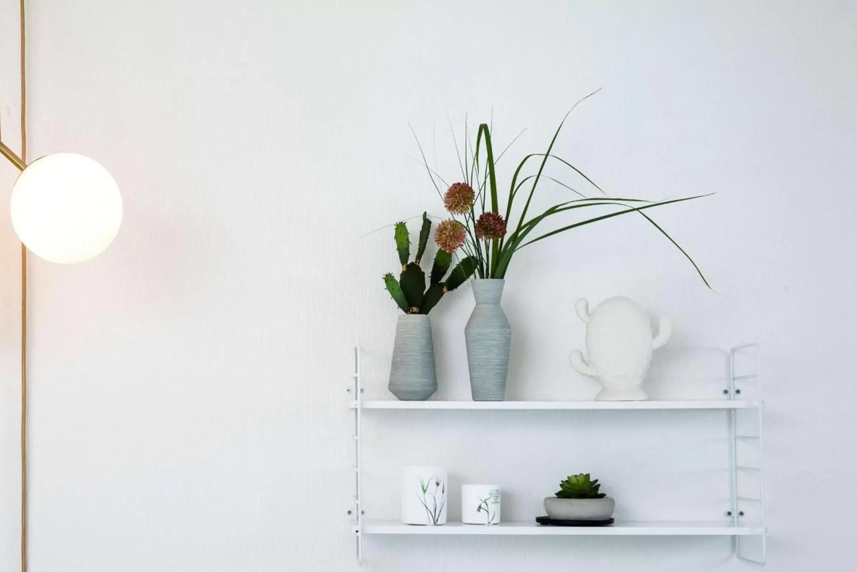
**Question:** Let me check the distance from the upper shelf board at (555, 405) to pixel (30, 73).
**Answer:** Just about 0.97 meters.

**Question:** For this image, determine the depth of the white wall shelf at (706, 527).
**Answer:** The depth is 1.94 meters.

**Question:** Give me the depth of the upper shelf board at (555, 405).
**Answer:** 1.93 meters from the camera.

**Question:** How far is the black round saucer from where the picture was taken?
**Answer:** It's about 1.93 meters away.

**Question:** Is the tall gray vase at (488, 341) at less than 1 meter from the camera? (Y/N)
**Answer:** N

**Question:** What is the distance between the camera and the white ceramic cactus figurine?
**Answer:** It's roughly 1.95 meters from the lens.

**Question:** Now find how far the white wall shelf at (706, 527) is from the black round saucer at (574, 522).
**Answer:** Best guess: 0.20 meters.

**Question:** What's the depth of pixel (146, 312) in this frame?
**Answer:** Roughly 2.07 meters from the viewpoint.

